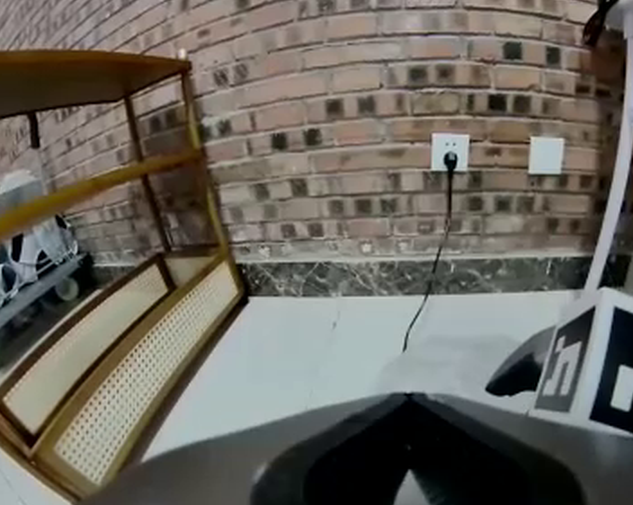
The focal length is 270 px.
Is the surface at (252, 230) more than 2000 mm from where the picture was taken?
=> nope
Estimate how far the surface at (482, 108) lies from the surface at (614, 169) in the physical scene.
=> 395 mm
What's the distance from my viewpoint to the surface at (153, 354)?
=> 512 mm
